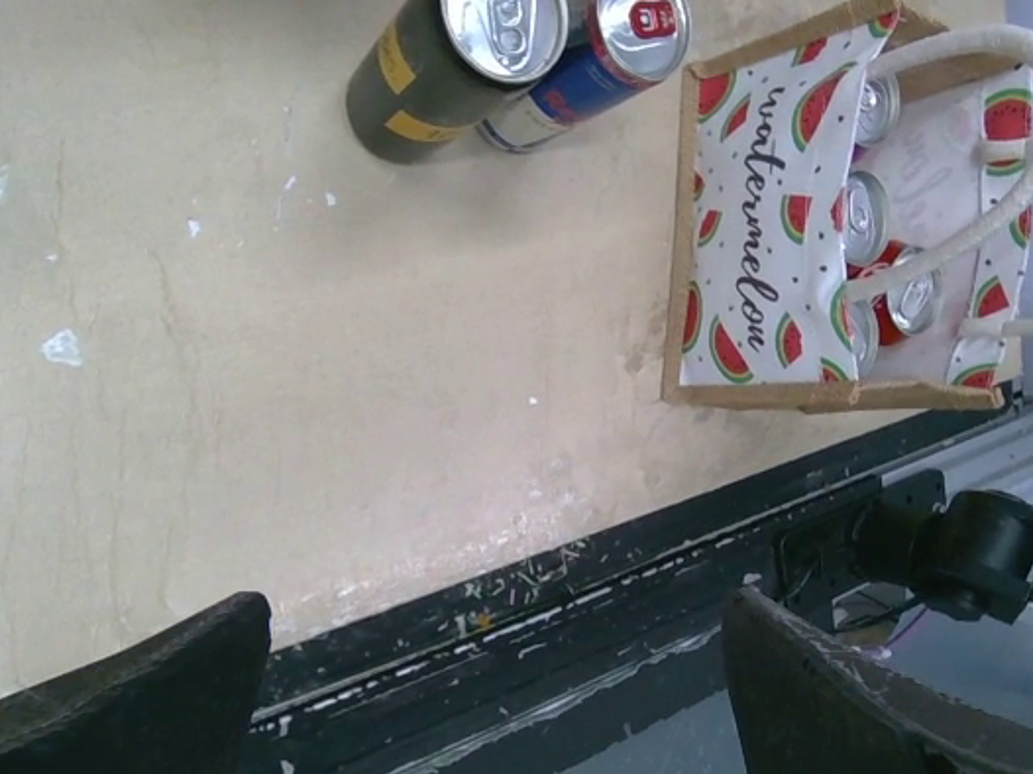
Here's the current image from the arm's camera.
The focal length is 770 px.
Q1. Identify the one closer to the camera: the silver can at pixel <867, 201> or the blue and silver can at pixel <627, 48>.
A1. the blue and silver can

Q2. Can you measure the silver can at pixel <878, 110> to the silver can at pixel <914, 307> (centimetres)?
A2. about 11.7 cm

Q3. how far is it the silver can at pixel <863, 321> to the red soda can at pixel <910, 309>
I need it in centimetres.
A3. about 4.0 cm

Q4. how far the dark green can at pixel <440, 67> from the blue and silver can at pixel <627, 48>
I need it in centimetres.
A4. about 8.8 cm

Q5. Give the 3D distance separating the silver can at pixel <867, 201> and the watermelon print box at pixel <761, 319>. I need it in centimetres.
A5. about 8.9 cm

